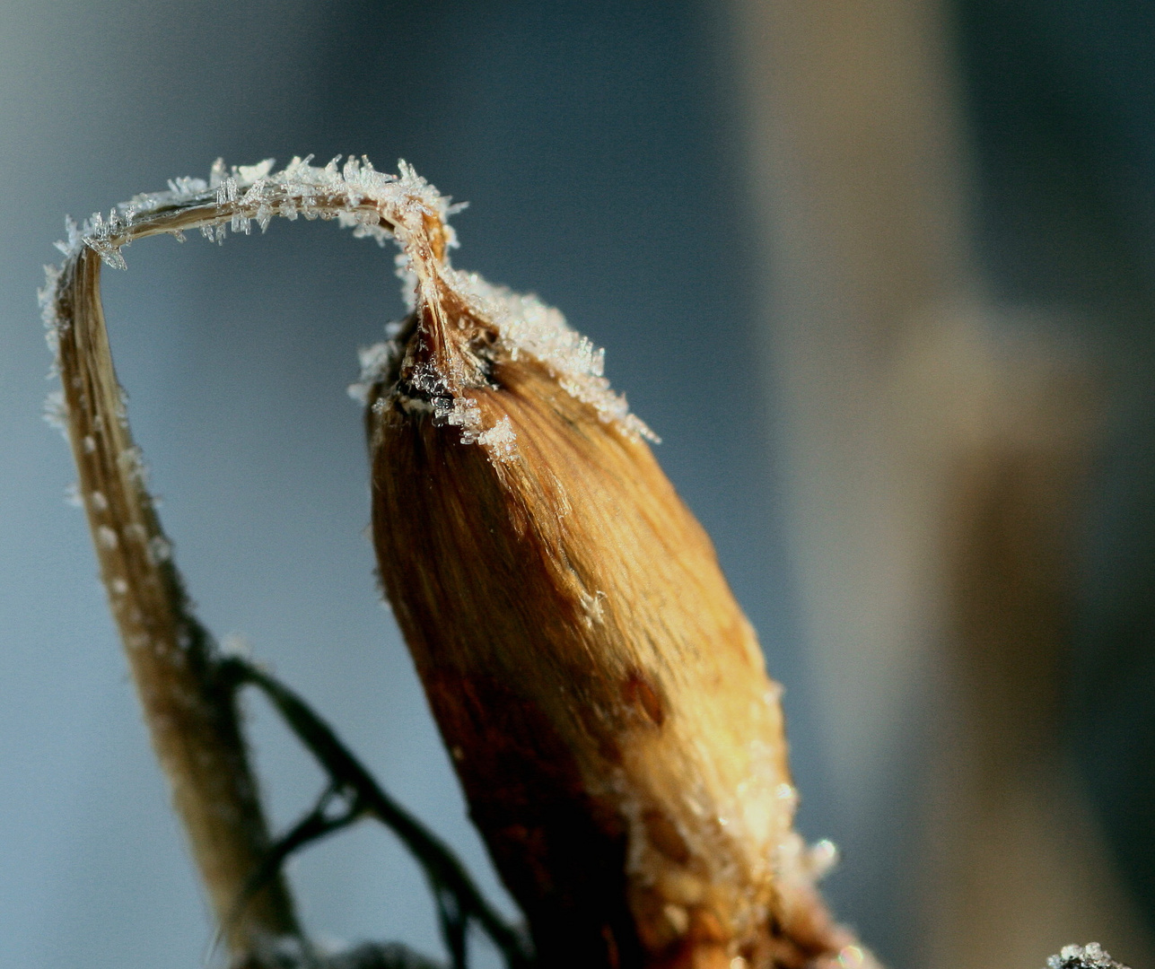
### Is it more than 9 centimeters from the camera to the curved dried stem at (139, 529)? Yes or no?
no

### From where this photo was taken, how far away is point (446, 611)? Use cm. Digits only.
4

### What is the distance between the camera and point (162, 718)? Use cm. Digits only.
5

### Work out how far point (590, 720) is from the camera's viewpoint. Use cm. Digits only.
4

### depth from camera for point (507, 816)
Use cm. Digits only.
5

